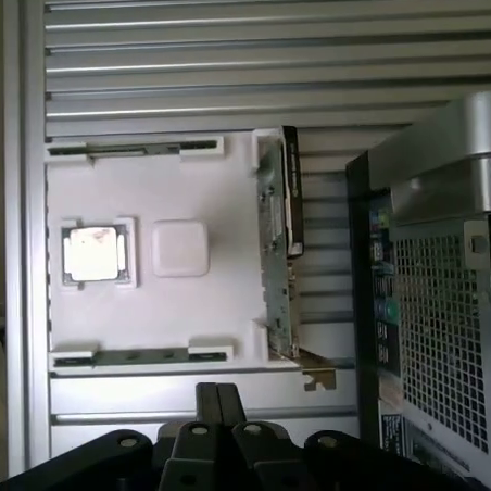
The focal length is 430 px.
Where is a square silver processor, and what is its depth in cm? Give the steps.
Location: (95, 251)
Endpoints: (63, 256), (126, 253)
Span in the image = √((126 - 63)² + (256 - 253)²) = 63 px
Physical span ≈ 5.1 cm
Distance from the camera = focal length × physical span / span in the image = 430 × 5.1 / 63 = 34.8 cm
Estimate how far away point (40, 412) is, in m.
0.358
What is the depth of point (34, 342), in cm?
36.2
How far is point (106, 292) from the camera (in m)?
0.354
